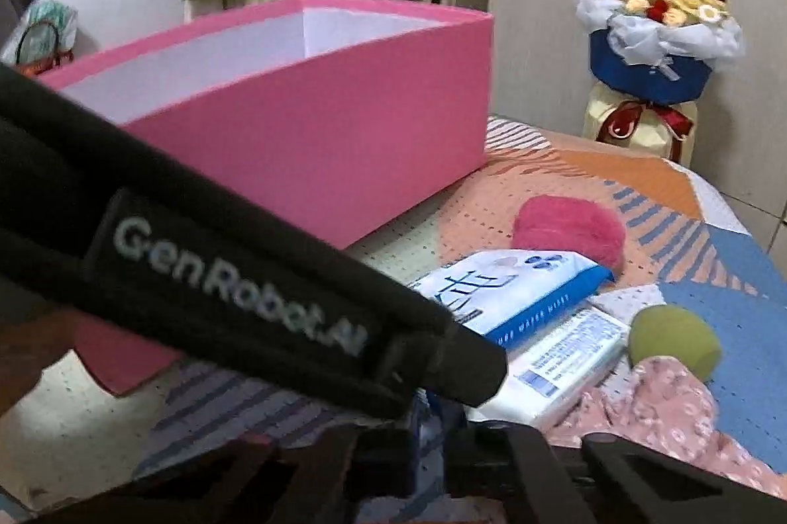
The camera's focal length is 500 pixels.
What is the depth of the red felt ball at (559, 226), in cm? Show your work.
Physical span: about 5.9 cm
Edges: (516, 215), (624, 243)
Apparent span = sqrt((624 - 516)^2 + (243 - 215)^2) = 112 px
Depth = focal length * physical span / apparent span = 500 * 5.9 / 112 = 26.3 cm
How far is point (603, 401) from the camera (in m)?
0.174
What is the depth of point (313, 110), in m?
0.205
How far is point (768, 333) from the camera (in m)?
0.239
